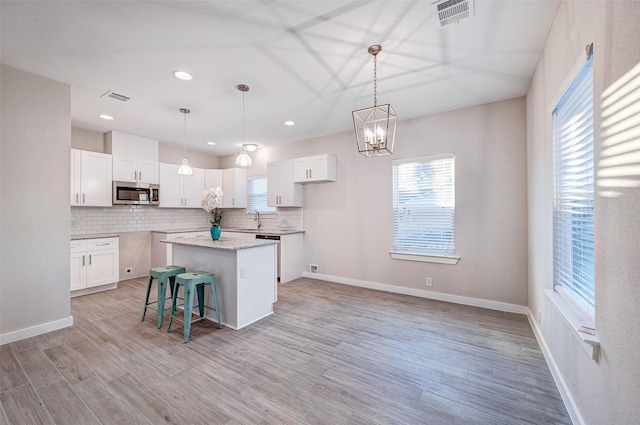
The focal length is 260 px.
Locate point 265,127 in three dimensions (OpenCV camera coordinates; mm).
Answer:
(-973, -1518, 4711)

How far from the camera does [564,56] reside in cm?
193

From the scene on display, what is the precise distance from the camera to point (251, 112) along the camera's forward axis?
4004 mm

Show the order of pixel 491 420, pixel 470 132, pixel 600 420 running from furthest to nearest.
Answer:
pixel 470 132 → pixel 491 420 → pixel 600 420

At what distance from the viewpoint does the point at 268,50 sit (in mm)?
2488

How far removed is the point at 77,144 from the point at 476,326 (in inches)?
271

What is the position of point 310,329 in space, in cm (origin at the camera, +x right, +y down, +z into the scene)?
(-11, 135, 304)

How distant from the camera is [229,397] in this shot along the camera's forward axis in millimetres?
1928

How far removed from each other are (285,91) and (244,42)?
0.97 metres

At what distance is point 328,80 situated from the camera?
3.05 m

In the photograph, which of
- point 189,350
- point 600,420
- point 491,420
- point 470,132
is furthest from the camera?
point 470,132

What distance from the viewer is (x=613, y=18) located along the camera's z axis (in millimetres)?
1243

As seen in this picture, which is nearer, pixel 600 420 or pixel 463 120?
pixel 600 420

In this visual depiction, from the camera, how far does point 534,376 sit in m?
2.15

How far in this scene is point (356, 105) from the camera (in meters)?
3.80

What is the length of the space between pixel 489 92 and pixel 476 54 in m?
1.05

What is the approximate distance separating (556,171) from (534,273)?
4.46ft

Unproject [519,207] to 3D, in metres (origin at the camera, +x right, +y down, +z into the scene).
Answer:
(2.63, -0.07, 3.48)

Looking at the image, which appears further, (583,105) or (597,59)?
(583,105)

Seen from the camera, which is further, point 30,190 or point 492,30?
point 30,190

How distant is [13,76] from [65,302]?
8.24 ft

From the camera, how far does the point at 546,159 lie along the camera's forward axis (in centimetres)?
247

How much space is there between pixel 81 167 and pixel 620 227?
6.34 m
